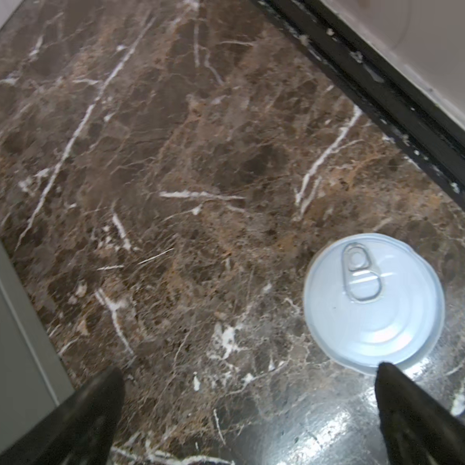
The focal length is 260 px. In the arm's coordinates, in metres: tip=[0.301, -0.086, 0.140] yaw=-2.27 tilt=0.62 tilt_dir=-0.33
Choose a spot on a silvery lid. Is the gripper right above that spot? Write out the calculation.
Silvery lid: at (374, 299)
Going straight down, the gripper lands at: (283, 311)
Offset right in the picture ~ 0.059 m
Offset up in the picture ~ 0.018 m
Picture right, in the arm's axes = (cos(yaw), sin(yaw)) = (cos(-2.27), sin(-2.27)) = (-0.644, -0.765)
Picture up, in the arm's axes = (-sin(yaw), cos(yaw)) = (0.765, -0.644)
Move = offset right * picture right + offset up * picture up = 0.059 * (-0.644, -0.765) + 0.018 * (0.765, -0.644) = (-0.024, -0.057) m
Target = tip + move = (0.301, -0.086) + (-0.024, -0.057) = (0.277, -0.143) m
Length of the move = sqrt((-0.024)**2 + (-0.057)**2) = 0.062 m
Lined up (within 0.02 m)? 0.062 >= 0.02, so no
